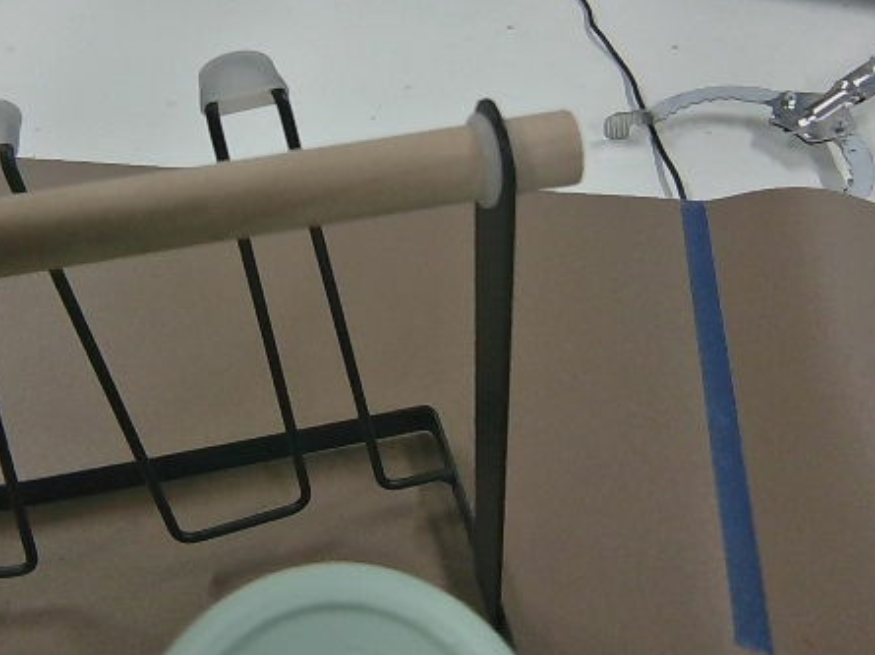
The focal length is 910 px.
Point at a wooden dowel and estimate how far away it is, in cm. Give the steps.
Location: (166, 209)
Edge pixels: (87, 184), (100, 260)
Size in pixels = √((100 − 87)² + (260 − 184)²) = 77 px
True size ≈ 1.3 cm
Distance = focal length × true size ÷ size in pixels = 910 × 1.3 ÷ 77 = 15.4 cm
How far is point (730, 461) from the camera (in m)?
0.31
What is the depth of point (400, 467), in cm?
31.4
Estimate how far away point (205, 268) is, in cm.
39.4
